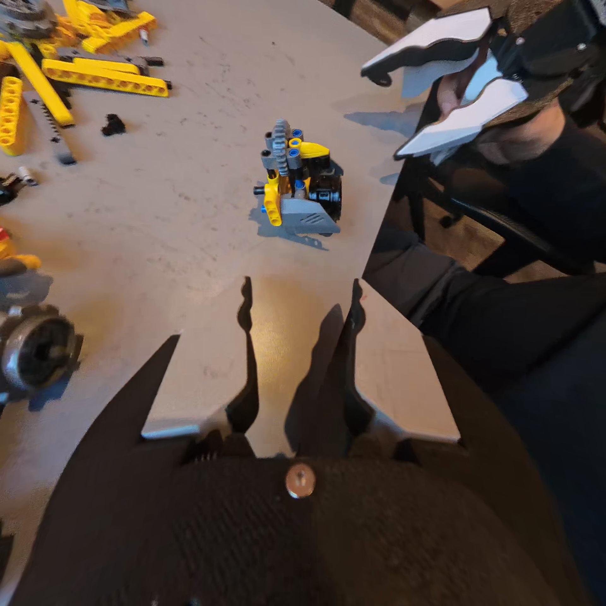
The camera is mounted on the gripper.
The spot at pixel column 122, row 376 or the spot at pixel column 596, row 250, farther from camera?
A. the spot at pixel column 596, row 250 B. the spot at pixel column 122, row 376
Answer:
A
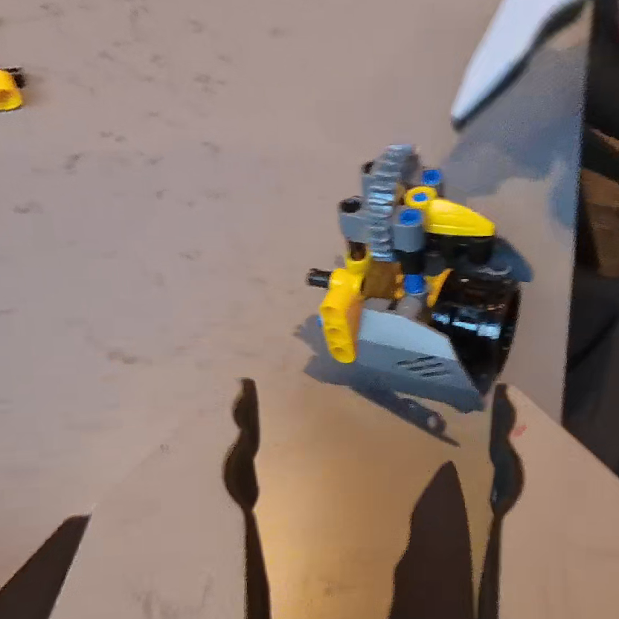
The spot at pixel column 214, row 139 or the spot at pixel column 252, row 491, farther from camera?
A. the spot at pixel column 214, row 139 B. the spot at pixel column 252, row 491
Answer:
A
